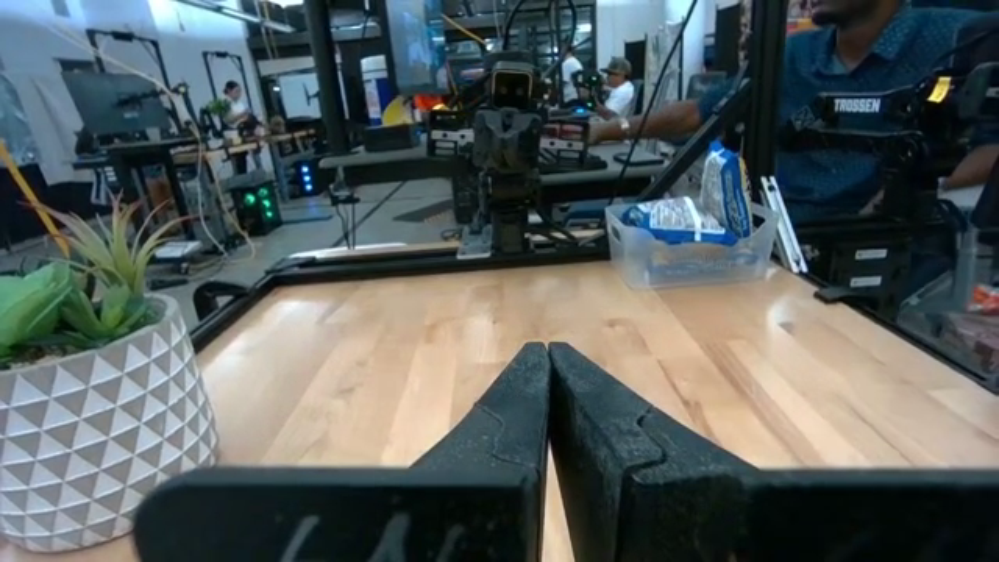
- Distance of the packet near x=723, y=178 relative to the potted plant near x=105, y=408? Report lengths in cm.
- My estimate is 63.1 cm.
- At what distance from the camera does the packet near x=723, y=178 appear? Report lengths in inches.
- Depth: 24.3 in.
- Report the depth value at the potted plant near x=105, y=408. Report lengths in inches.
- It's 11.6 in away.
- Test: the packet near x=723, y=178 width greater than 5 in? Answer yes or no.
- no
